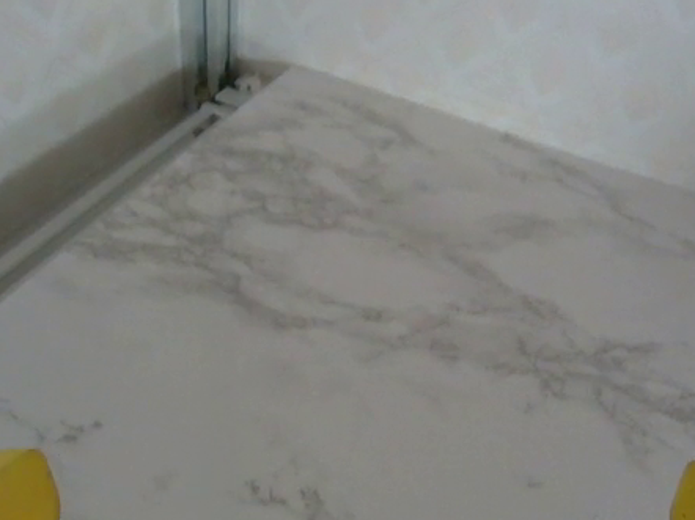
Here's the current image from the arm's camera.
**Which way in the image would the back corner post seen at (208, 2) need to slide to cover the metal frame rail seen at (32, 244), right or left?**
left

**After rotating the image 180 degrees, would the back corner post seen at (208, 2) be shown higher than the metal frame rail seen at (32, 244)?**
no

